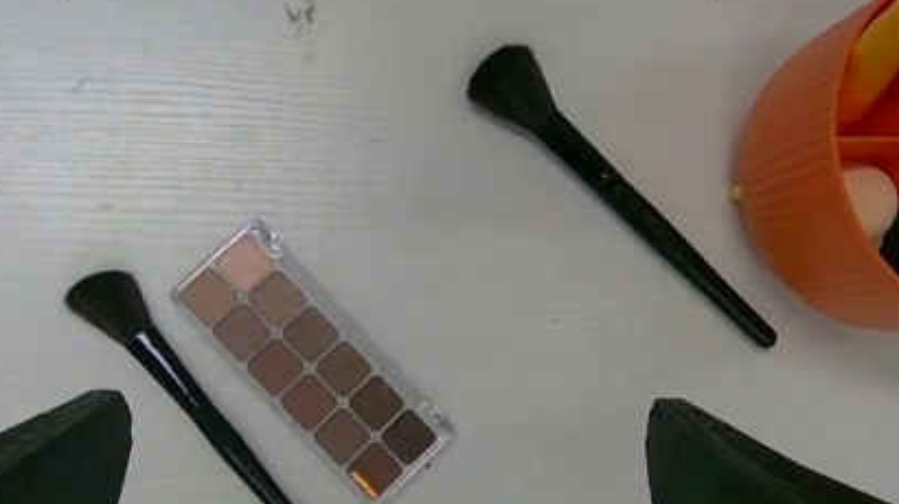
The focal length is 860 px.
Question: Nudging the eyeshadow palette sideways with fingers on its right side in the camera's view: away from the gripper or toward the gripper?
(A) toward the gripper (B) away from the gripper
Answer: (B)

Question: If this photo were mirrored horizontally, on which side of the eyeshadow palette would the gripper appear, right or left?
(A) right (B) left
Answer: (B)

